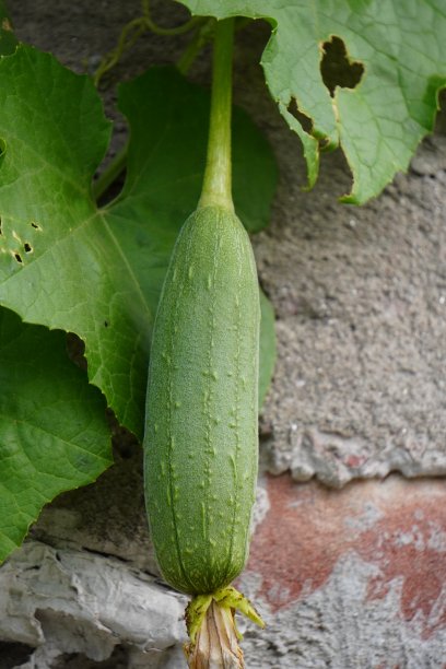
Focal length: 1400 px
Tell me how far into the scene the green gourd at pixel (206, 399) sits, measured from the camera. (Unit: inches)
The depth is 20.4 inches.

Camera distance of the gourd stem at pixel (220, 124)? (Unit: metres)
Roughly 0.579 metres from the viewpoint.

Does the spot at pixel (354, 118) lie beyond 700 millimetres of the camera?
no

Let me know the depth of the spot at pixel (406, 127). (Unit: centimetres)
55.6 centimetres, roughly.

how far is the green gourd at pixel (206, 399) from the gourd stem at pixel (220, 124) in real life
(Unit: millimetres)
Approximately 127 millimetres.

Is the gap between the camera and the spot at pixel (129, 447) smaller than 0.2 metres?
no

